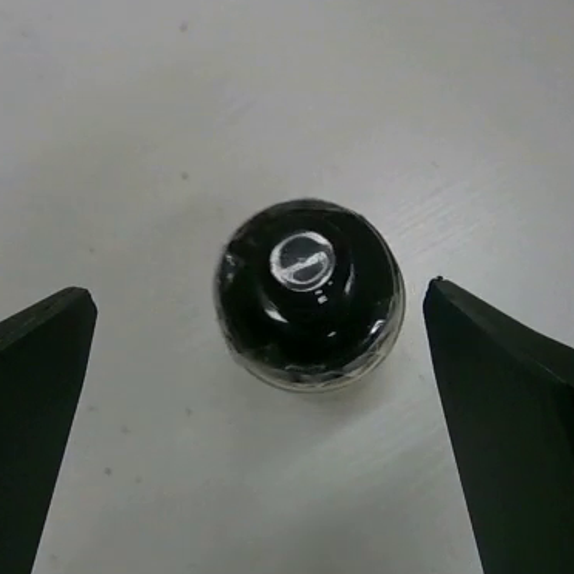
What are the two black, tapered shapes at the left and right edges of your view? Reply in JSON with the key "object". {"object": "gripper fingers"}
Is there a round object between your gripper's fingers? Yes, there is.
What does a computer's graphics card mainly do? It processes and renders images so they can be shown on a display.
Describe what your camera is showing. A shiny, dark, round object, which looks like a bottle seen from above, stands on a pale, slightly speckled surface between two black gripper fingers.
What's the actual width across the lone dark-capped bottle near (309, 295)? Something like 60 millimeters.
